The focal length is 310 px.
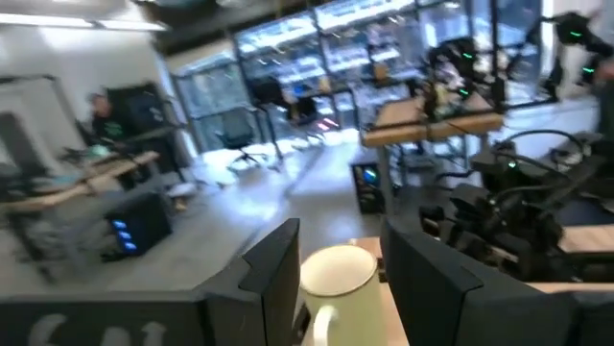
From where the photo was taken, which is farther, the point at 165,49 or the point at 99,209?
the point at 165,49

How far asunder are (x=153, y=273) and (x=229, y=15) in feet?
11.02

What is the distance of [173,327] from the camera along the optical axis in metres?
0.04

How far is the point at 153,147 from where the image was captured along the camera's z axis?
136.40 inches

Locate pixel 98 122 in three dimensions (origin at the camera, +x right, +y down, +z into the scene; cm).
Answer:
(-225.5, -57.2, 327.6)

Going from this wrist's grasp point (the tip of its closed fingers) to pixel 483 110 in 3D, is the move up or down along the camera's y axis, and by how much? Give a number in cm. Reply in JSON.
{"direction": "up", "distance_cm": 34.1}

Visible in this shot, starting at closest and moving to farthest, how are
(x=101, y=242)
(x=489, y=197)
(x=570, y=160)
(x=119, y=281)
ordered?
(x=489, y=197)
(x=570, y=160)
(x=119, y=281)
(x=101, y=242)

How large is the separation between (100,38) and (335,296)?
456.4 centimetres

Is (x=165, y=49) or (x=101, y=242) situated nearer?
(x=101, y=242)

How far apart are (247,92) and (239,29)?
832 millimetres

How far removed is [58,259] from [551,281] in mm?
3440

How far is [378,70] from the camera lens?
3607mm

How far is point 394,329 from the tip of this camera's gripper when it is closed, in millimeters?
361

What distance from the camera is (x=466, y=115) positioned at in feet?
4.99

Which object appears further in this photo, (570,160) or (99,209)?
(99,209)

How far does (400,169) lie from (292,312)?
3.15 metres

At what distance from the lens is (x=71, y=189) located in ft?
8.06

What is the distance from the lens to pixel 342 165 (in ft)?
12.84

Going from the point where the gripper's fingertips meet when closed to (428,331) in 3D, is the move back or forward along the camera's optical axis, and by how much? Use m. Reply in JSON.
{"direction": "back", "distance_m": 0.037}

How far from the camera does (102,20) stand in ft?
11.16

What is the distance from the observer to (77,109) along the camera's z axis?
341.7 cm

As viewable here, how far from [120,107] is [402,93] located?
10.388 ft

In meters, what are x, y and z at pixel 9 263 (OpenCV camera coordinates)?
(-3.286, 0.952, 3.363)

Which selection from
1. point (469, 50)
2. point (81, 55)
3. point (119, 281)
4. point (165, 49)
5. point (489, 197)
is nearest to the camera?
point (489, 197)

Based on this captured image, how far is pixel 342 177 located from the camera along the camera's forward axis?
3561 millimetres

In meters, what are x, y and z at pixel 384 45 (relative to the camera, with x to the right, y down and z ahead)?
(0.886, -1.565, 3.712)

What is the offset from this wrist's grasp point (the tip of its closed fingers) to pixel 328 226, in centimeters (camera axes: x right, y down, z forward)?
(14.3, 39.9, 250.3)
